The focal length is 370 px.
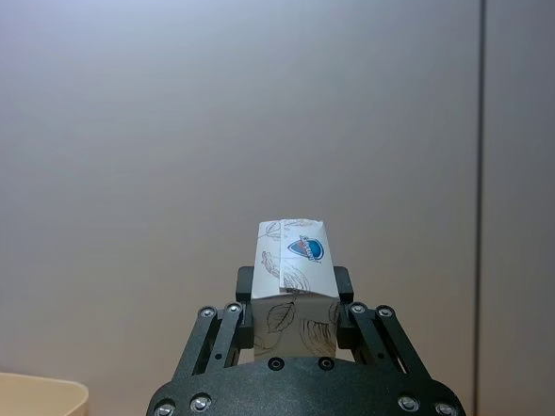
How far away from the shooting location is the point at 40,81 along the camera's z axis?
0.503 meters

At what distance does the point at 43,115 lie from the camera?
502 mm

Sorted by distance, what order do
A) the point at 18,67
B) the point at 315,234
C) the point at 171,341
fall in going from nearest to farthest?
1. the point at 315,234
2. the point at 171,341
3. the point at 18,67

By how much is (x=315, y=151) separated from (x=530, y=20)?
0.851ft

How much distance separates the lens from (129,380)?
1.531 feet

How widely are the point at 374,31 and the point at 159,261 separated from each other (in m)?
0.373

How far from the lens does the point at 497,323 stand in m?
0.384

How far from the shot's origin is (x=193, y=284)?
45.1 centimetres

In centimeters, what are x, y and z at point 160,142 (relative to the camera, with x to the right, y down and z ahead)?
(-14.8, -8.3, 46.6)

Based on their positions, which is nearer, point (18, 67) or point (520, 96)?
point (520, 96)

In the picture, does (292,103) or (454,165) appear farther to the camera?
(292,103)

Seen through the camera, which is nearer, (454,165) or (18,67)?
(454,165)

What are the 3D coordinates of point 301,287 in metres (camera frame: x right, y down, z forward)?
(0.010, 0.032, 0.151)

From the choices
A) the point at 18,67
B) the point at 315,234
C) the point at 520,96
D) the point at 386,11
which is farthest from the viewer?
the point at 18,67

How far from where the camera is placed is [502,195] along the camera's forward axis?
0.387 m

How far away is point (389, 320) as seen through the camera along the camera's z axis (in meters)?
0.149

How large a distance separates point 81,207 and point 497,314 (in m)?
0.512

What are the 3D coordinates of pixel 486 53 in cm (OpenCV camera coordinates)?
(22.3, -16.5, 39.4)

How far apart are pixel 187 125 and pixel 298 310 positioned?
363mm

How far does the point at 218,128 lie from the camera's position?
1.482 ft

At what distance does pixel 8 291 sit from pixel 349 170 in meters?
0.495

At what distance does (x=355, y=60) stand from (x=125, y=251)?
0.365 m

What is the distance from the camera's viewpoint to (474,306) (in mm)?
389
